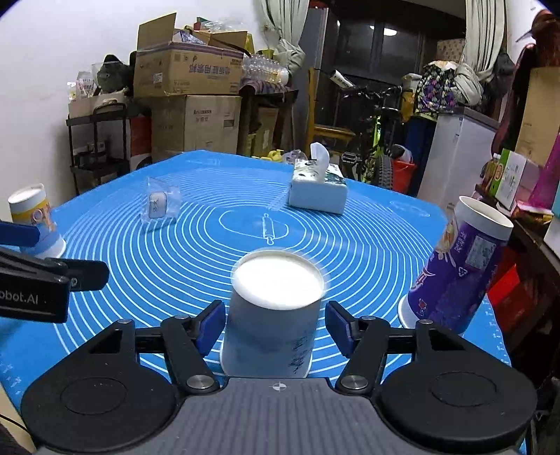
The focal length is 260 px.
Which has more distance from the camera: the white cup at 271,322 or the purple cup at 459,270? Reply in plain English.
Of the purple cup at 459,270 and the white cup at 271,322, the more remote from the camera is the purple cup.
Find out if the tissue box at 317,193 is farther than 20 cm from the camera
yes
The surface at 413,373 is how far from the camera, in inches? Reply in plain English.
The depth of the surface at 413,373 is 2.2 in.
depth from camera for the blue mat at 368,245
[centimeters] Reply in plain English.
The depth of the blue mat at 368,245 is 33.4 cm.
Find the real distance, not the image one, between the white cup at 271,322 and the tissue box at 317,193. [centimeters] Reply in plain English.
The straight-line distance between the white cup at 271,322 and the tissue box at 317,193 is 30.6 cm.
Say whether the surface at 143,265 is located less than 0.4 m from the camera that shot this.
yes
